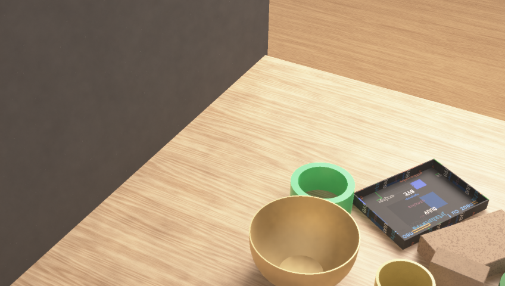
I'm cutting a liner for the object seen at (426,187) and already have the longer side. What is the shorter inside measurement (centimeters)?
11.7
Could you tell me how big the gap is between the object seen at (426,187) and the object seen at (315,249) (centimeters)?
8.8
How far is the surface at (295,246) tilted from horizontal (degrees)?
36
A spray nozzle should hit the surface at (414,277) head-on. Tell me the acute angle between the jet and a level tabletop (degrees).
0
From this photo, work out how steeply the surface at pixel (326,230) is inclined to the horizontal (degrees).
59
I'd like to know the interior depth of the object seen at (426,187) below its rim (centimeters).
1.7
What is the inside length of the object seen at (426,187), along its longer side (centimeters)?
17.1
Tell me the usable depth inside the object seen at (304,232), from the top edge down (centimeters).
7.6
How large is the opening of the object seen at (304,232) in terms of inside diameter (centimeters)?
14.4
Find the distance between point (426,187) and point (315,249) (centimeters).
24.5
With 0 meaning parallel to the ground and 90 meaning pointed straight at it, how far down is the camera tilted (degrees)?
37
